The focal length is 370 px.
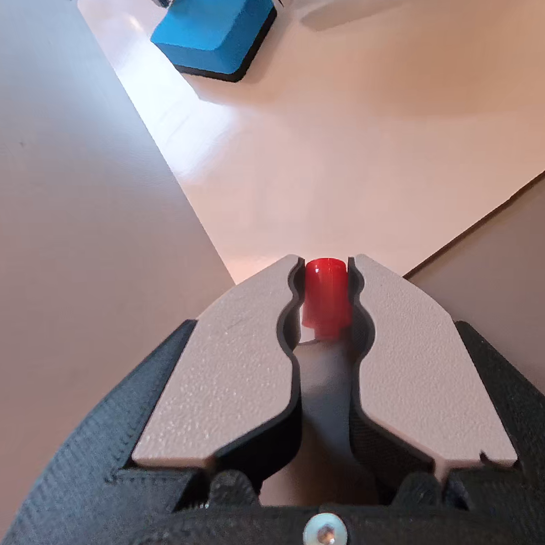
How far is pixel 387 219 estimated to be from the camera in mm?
146

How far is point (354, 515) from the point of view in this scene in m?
0.050

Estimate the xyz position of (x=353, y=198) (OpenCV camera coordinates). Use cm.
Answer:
(3.6, -3.2, 15.6)

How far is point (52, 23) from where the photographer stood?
0.307 metres

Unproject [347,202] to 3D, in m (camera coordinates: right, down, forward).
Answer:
(0.034, -0.030, 0.157)

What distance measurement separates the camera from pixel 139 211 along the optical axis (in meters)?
0.209

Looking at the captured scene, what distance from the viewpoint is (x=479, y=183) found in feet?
0.440

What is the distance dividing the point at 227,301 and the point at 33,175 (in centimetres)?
21.3

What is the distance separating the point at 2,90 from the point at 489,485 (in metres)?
0.376

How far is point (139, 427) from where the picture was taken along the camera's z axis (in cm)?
7.2

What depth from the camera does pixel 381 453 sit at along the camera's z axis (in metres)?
0.067

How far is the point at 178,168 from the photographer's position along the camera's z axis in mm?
206

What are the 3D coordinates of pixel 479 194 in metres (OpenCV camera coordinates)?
(0.081, -0.030, 0.133)

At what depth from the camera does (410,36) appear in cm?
16.8
